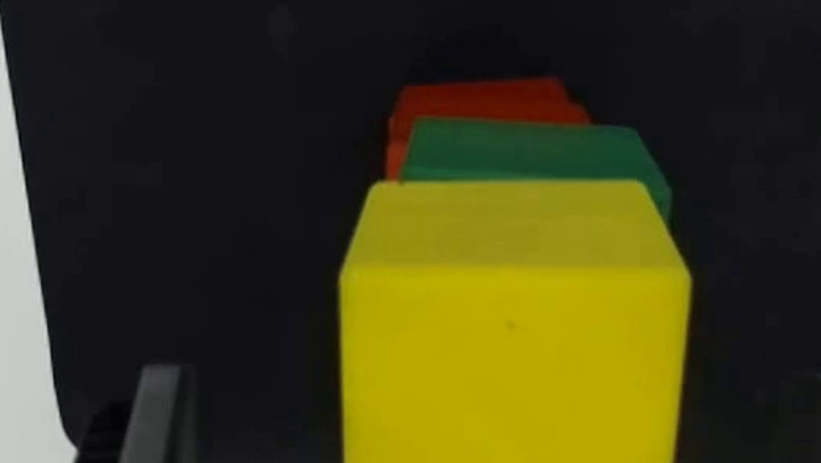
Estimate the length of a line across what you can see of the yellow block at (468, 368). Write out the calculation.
Real span ≈ 5.0 cm
Endpoints: (341, 366), (681, 372)
Apparent span = √((681 - 341)² + (372 - 366)²) = 340 px
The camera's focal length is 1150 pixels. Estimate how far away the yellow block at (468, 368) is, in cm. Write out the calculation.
Depth = focal length · real span / apparent span = 1150 · 5.0 / 340 = 16.9 cm
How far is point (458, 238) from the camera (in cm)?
18.0
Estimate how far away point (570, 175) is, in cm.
22.4
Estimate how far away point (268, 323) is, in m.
0.415
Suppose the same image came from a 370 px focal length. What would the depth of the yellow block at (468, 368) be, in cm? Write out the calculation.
Depth = focal length · real span / apparent span = 370 · 5.0 / 340 = 5.4 cm
